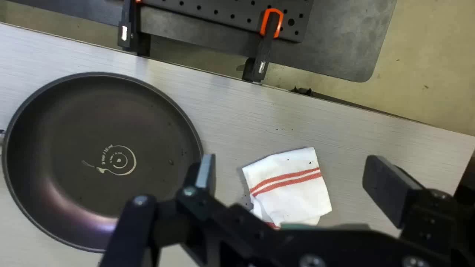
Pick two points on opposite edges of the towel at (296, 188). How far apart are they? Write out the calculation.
Real size ~ 14.9 cm
Opposite edges: (250, 199), (324, 182)
Size in pixels = sqrt((324 - 250)**2 + (199 - 182)**2) = 76 px
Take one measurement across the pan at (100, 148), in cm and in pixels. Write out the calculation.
Real size ~ 28.9 cm
Opposite edges: (19, 208), (166, 96)
Size in pixels = sqrt((166 - 19)**2 + (208 - 96)**2) = 185 px
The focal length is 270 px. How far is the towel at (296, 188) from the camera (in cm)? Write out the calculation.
Depth = focal length * real size / size in pixels = 270 * 14.9 / 76 = 52.9 cm
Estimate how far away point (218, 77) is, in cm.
48.2
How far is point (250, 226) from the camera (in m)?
0.089
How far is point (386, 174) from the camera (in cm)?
13.8
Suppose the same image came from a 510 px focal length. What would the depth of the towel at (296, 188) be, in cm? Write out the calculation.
Depth = focal length * real size / size in pixels = 510 * 14.9 / 76 = 100.0 cm
